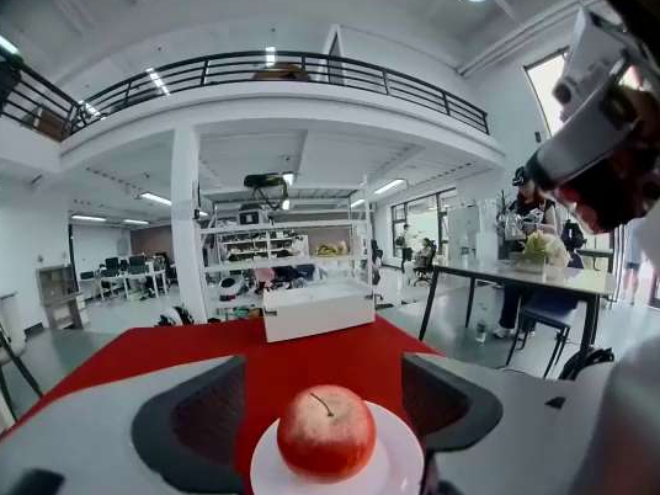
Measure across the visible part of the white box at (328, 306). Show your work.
Actual size ≈ 24.0 cm
Opposite edges: (265, 318), (372, 298)
Size in pixels = √((372 − 265)² + (318 − 298)²) = 109 px
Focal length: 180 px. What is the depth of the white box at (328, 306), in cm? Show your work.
Distance = focal length × actual size ÷ size in pixels = 180 × 24.0 ÷ 109 = 39.6 cm
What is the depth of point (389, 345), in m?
0.33
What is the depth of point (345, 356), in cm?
31.4
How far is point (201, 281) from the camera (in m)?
1.85
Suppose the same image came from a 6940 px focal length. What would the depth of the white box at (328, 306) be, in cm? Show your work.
Distance = focal length × actual size ÷ size in pixels = 6940 × 24.0 ÷ 109 = 1528.1 cm
